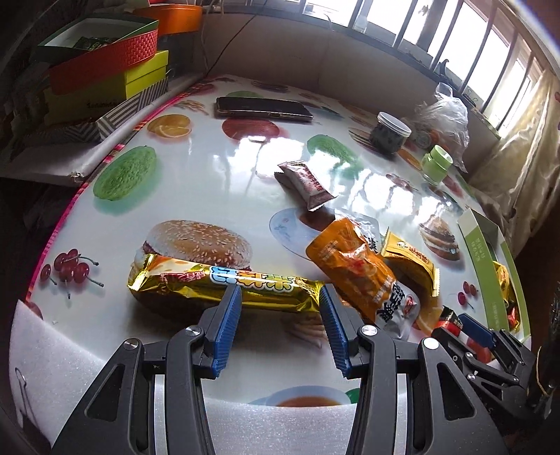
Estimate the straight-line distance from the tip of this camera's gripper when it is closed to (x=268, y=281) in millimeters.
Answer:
8

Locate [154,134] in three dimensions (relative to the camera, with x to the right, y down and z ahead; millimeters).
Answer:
(-166, -135, 230)

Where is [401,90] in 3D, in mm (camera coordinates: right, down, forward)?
(363, -425, 446)

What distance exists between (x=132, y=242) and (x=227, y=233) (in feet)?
0.271

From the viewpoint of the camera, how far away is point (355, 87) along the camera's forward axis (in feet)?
1.547

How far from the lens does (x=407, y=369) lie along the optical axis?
2.42 inches

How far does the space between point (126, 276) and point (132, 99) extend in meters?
0.313

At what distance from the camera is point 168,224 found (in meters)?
0.164

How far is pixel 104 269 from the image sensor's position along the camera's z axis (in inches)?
5.01

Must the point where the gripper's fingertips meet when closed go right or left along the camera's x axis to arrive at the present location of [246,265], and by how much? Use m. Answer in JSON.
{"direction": "left", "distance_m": 0.024}

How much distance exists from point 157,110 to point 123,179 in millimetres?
184

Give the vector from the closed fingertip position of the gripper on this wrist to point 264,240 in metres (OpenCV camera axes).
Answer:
(-0.011, -0.030, 0.046)

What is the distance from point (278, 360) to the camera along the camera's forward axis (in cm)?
12.6

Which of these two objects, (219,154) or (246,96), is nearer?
(219,154)

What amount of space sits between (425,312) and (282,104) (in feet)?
1.245

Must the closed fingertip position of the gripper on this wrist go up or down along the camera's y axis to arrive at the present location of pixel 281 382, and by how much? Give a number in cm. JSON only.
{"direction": "down", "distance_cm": 6.2}

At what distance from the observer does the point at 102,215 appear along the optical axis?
152 millimetres

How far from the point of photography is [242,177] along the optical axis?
0.214 meters

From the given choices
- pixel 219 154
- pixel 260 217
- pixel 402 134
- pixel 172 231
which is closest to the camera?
pixel 172 231

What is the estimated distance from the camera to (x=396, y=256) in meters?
0.177

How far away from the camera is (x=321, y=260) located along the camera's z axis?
6.37 inches

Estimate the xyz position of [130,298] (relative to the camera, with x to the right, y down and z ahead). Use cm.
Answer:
(-10.6, 4.6, 12.4)

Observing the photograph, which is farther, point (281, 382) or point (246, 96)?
point (246, 96)

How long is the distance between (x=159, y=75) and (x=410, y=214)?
0.505 meters

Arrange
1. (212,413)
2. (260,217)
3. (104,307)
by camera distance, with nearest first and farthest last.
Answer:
(212,413)
(104,307)
(260,217)

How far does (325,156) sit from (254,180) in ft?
0.381

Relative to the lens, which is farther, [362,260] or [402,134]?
[402,134]
